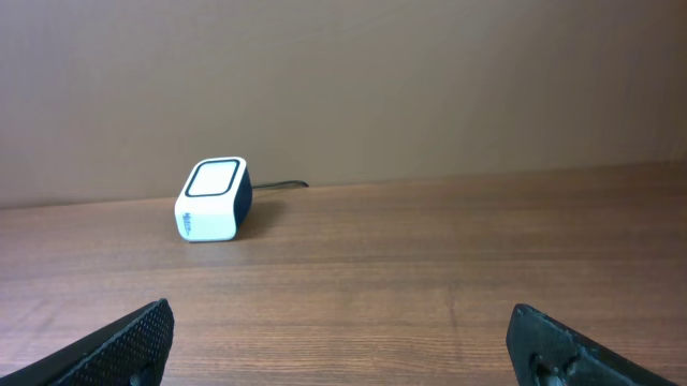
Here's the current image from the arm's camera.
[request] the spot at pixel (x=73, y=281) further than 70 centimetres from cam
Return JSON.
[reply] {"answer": false}
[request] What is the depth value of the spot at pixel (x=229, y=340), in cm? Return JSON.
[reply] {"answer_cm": 33.3}
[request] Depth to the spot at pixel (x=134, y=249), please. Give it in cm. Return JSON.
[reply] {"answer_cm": 51.1}
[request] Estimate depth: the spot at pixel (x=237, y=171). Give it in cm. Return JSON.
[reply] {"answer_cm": 53.2}
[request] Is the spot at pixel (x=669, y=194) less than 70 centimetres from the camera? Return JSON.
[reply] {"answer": true}
